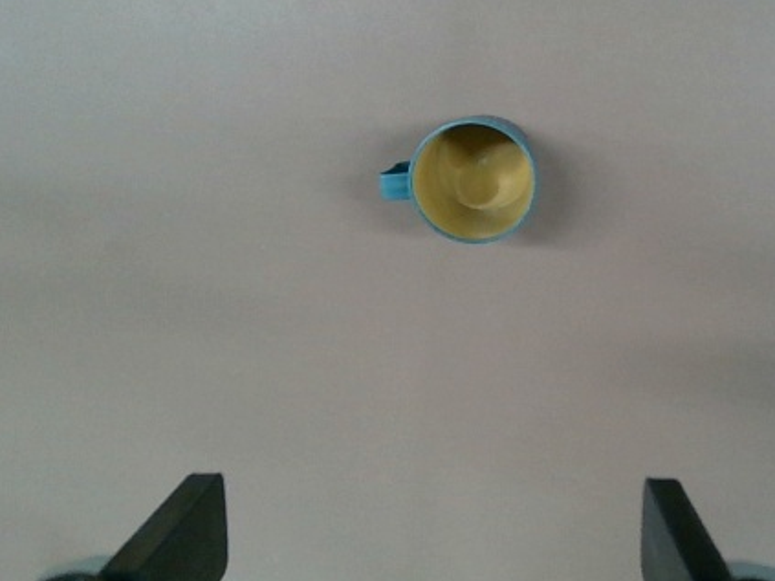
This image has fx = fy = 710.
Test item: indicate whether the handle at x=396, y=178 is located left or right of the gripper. left
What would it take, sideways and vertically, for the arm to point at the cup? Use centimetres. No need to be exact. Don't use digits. zero centimetres right, six centimetres up
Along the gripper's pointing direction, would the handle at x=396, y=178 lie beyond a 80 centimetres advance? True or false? false
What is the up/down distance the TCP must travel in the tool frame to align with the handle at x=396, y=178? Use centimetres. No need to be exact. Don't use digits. six centimetres up
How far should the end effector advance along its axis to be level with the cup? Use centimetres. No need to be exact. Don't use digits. forty centimetres
